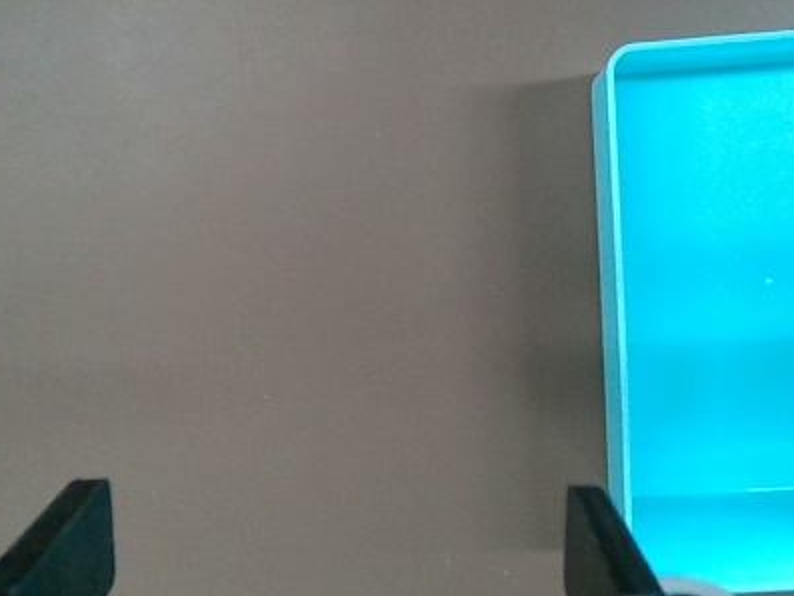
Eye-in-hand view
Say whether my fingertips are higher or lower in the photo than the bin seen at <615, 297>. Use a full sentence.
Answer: In the photo, the fingertips appear lower than the bin seen at <615, 297>.
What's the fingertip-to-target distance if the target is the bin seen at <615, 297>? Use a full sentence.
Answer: The distance separating the bin seen at <615, 297> from the fingertips is 31.8cm.
